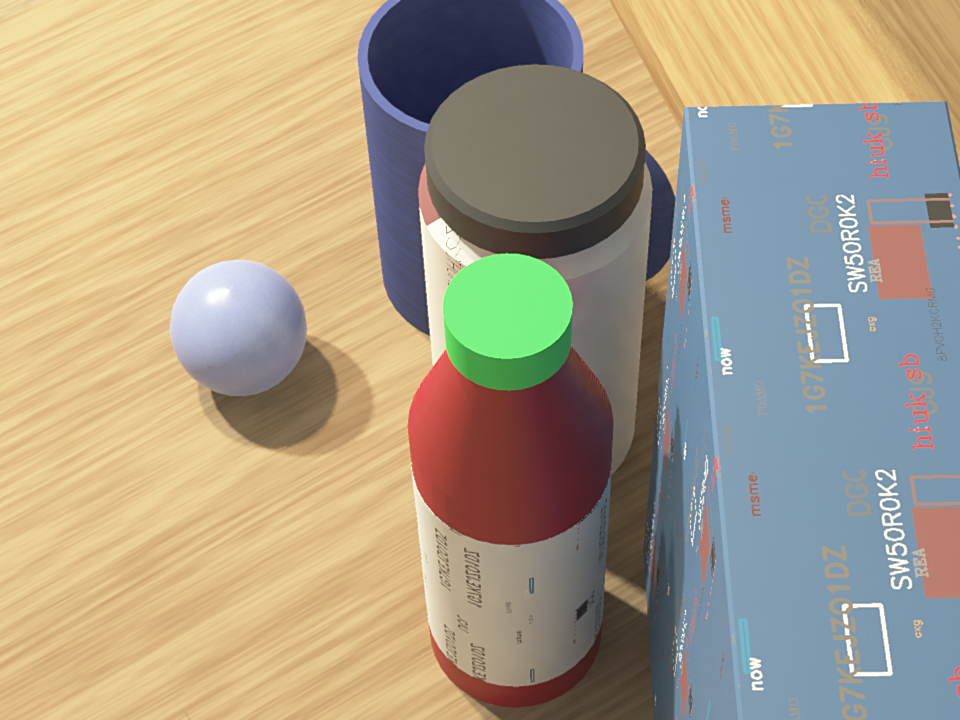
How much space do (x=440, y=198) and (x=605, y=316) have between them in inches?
2.35

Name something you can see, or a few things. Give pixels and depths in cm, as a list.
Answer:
- ball (238, 327): 59.1 cm

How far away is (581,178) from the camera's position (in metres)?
0.49

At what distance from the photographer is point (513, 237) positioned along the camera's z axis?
1.590 ft

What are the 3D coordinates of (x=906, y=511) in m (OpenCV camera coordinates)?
(0.081, 0.029, 0.359)

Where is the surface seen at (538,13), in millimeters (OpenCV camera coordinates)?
(18, -107, 583)

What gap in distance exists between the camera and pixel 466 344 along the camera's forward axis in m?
0.43

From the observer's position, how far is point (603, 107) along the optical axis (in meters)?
0.50

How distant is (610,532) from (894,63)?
21.3cm

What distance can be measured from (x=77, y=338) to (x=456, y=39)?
164 mm

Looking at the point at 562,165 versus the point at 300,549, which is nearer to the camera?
the point at 562,165

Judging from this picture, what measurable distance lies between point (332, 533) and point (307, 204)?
0.13m

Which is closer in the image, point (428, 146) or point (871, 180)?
point (871, 180)

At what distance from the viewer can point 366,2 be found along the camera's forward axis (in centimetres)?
72.5

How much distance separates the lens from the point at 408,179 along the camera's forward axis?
57.1 cm

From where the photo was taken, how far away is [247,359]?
594 mm

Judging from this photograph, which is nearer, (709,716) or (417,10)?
(709,716)

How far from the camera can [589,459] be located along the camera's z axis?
0.47m
